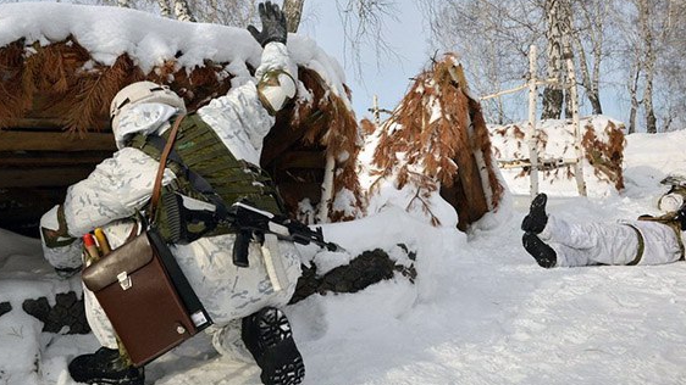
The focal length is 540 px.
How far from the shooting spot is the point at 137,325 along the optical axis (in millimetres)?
2063

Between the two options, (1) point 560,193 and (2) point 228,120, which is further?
(1) point 560,193

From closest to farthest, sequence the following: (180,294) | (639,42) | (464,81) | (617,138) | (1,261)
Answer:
1. (180,294)
2. (1,261)
3. (464,81)
4. (617,138)
5. (639,42)

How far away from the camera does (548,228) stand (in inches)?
165

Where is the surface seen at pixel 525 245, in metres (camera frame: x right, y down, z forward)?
(1.46, 0.43, 4.38)

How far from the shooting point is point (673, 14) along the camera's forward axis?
1843 centimetres

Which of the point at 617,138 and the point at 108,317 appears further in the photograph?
the point at 617,138

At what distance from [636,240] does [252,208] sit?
3507 mm

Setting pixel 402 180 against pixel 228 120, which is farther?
pixel 402 180

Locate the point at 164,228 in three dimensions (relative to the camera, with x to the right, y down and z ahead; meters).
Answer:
(-0.71, 0.14, 2.11)

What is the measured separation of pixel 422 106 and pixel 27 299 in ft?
14.5

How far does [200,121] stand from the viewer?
92.1 inches

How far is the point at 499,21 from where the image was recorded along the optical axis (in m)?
17.7

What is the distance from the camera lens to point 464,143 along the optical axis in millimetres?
5847

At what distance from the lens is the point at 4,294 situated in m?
2.58

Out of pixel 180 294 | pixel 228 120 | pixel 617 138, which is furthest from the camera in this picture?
pixel 617 138

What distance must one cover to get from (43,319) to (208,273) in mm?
1144

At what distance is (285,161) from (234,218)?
176 centimetres

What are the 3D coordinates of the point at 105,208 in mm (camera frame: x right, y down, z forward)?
(-981, 68, 2190)

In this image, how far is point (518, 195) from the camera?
9.12 m

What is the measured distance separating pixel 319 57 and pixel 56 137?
5.21 feet

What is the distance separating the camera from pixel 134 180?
2163 mm

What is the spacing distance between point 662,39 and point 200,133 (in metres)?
20.8
